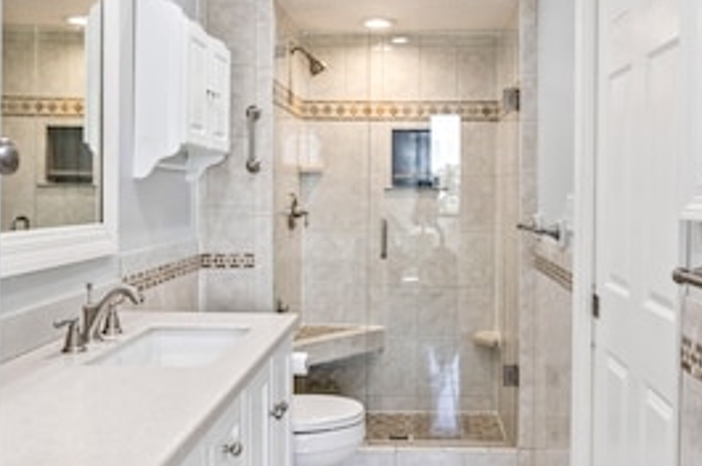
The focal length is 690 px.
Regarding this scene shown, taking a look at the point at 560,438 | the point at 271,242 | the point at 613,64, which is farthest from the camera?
the point at 271,242

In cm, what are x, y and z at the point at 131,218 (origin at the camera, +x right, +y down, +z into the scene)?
(-72, -6, 243)

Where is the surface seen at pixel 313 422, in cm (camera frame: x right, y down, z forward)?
(-11, 67, 258)

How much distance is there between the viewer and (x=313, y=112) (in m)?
4.10

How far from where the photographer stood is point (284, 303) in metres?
3.39

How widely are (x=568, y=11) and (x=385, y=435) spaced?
2.27 metres

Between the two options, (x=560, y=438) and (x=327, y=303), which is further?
(x=327, y=303)

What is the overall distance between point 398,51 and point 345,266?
1315 mm

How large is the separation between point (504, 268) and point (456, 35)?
4.57 feet

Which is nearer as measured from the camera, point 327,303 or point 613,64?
point 613,64

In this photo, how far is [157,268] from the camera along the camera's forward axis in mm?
2668

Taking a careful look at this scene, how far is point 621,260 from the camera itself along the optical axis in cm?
183

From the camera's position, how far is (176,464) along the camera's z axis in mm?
1245

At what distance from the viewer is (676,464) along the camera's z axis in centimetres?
137

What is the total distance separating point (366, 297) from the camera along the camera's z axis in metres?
4.15

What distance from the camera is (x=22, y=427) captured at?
133 cm

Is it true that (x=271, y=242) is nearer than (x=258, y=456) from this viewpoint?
No

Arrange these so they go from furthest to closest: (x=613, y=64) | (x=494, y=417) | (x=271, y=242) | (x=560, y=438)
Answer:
(x=494, y=417) > (x=271, y=242) > (x=560, y=438) > (x=613, y=64)

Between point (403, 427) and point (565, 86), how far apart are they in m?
2.08

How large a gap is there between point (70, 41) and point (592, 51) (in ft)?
5.08

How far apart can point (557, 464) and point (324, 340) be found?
1.54 metres

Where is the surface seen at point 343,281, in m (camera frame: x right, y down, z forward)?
(-0.02, 0.27, 4.16)

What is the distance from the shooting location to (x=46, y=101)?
1877 mm
